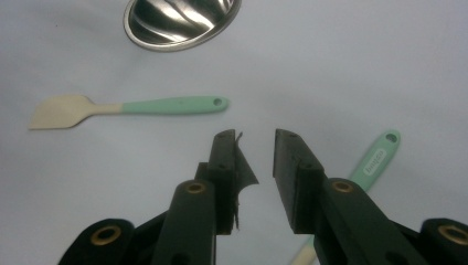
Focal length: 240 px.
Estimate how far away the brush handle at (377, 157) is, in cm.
17.5
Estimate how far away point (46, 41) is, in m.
0.306
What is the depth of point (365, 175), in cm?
18.1
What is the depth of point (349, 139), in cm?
19.9
